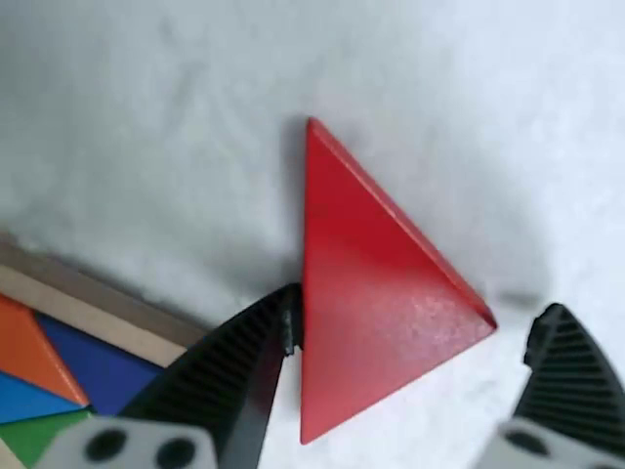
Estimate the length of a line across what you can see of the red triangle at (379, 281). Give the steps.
True size ~ 4.3 cm
Endpoints: (302, 281), (467, 283)
Size in pixels = sqrt((467 - 302)**2 + (283 - 281)**2) = 165 px
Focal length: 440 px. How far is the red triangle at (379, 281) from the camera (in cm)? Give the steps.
Distance from the camera = focal length * true size / size in pixels = 440 * 4.3 / 165 = 11.5 cm
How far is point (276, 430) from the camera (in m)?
0.151
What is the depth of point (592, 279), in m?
0.123
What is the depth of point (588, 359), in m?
0.094
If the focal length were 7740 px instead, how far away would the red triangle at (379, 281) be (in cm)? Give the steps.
Distance from the camera = focal length * true size / size in pixels = 7740 * 4.3 / 165 = 201.7 cm
